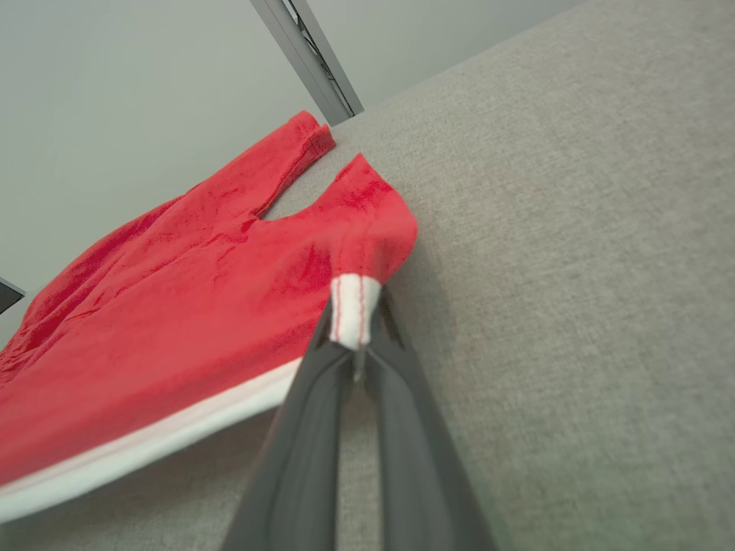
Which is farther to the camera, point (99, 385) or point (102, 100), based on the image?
point (102, 100)

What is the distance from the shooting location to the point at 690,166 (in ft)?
0.43

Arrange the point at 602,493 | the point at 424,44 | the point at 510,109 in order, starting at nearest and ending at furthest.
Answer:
the point at 602,493
the point at 510,109
the point at 424,44

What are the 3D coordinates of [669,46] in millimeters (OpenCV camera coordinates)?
(151, -115, 179)

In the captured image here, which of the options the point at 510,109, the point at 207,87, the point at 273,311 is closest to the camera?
the point at 273,311

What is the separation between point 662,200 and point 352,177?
13.6 cm

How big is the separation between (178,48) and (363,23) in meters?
0.27

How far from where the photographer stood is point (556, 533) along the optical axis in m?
0.09

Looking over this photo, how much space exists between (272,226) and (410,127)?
0.11 metres

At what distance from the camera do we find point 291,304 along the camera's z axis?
161 millimetres

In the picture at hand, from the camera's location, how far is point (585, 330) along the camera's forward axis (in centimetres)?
11.5

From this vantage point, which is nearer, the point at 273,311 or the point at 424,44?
the point at 273,311

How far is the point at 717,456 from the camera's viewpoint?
0.09m

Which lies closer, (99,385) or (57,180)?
(99,385)

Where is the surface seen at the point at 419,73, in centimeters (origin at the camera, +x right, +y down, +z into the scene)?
(7.8, -30.2, 55.1)

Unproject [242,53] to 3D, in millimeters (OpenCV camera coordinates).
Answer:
(-184, -328, 538)

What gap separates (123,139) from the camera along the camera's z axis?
2.095ft

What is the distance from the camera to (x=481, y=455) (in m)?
0.11

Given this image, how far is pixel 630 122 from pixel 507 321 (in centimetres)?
11.0

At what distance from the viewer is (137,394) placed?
16.0cm

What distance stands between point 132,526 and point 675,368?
204mm

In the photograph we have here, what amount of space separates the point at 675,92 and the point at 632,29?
8.0cm

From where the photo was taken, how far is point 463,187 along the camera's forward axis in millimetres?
180
